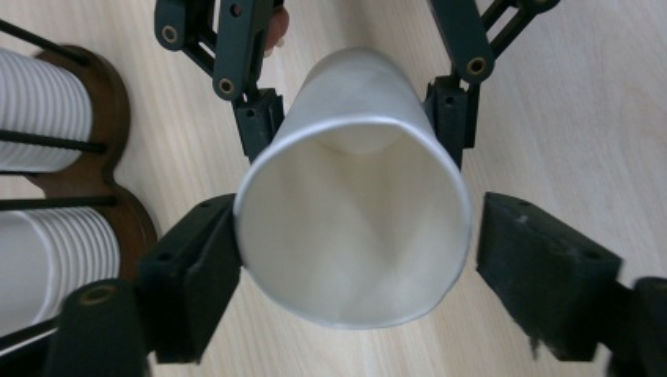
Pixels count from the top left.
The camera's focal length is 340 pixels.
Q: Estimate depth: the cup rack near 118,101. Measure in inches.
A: 9.2
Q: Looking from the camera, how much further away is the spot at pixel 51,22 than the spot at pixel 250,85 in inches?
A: 6.4
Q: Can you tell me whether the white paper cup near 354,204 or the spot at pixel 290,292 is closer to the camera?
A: spot at pixel 290,292
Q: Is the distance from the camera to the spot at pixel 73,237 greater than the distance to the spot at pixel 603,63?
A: yes
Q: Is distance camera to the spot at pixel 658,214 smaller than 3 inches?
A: no
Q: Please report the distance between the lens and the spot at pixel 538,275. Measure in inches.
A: 2.8
